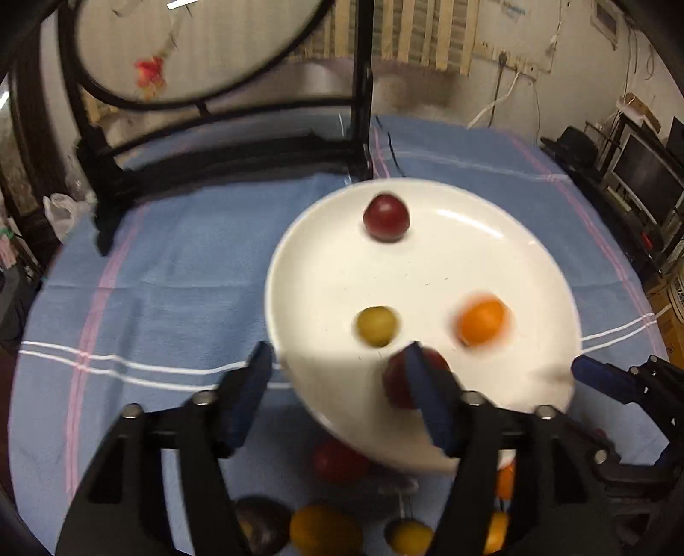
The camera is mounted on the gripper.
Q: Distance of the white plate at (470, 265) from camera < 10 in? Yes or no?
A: yes
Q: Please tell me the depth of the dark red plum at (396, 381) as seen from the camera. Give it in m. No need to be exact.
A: Looks like 0.13 m.
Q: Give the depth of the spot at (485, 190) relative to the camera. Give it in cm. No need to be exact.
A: Approximately 31 cm.
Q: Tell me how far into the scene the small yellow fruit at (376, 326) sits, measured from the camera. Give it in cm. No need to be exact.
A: 16 cm.
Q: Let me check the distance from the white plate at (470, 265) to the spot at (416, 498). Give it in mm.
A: Roughly 196 mm.
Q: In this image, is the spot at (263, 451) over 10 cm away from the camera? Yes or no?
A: yes
